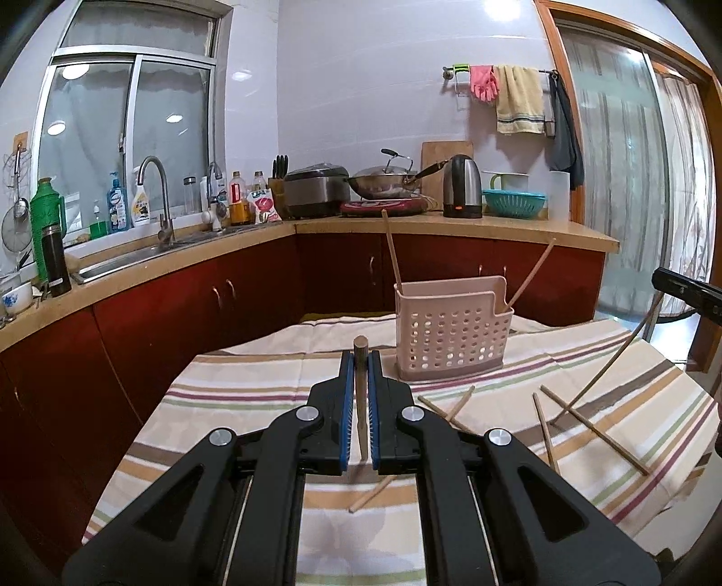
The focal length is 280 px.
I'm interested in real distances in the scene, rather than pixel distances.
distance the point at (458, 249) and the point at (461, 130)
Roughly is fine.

77 centimetres

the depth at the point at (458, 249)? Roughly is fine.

80 centimetres

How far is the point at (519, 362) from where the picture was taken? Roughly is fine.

42 centimetres

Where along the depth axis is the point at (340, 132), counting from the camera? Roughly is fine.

142 centimetres

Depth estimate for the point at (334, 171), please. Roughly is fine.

115 centimetres

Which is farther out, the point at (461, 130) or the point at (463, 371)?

The point at (461, 130)

